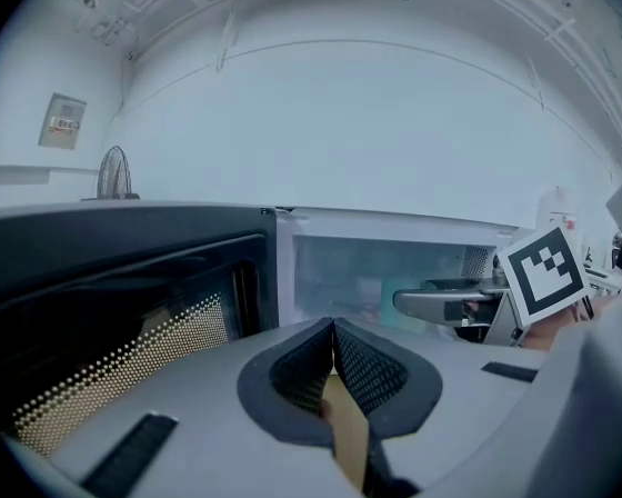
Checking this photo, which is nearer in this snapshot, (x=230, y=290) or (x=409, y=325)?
(x=230, y=290)

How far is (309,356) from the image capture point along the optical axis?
3.21 inches

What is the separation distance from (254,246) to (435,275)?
14.17 inches

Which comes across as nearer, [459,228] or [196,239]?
[196,239]

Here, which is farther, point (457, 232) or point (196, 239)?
point (457, 232)

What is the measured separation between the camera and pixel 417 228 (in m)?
0.160

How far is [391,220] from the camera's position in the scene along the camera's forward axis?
0.162 m

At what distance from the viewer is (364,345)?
7.5cm

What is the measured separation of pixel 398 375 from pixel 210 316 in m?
0.121

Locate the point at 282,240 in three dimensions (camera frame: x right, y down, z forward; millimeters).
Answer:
(-31, -9, 182)

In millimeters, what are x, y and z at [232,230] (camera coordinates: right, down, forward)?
(-52, -12, 107)

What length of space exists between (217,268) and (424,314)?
19.0 cm

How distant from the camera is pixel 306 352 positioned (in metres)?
0.079

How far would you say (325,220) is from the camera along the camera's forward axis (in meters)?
0.172

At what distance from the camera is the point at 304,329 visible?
0.092 metres

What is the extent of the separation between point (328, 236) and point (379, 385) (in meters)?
0.139

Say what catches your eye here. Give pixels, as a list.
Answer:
- door (117,286)

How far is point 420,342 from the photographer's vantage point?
0.064 meters
